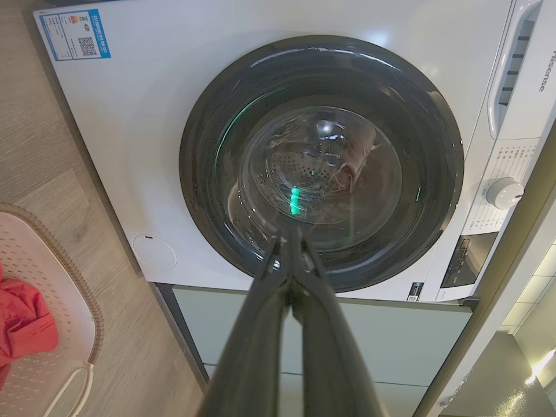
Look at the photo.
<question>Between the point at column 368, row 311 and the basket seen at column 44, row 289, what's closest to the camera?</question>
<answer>The basket seen at column 44, row 289.</answer>
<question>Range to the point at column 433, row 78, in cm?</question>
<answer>The depth is 39.1 centimeters.</answer>
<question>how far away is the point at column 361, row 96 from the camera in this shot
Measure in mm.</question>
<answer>I'd estimate 403 millimeters.</answer>
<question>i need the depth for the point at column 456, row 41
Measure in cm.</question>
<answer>It's about 36.1 centimeters away.</answer>
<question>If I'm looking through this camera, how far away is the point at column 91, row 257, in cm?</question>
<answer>Its depth is about 63.0 centimeters.</answer>
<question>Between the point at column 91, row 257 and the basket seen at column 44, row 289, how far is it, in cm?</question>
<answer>Just about 21.2 centimeters.</answer>
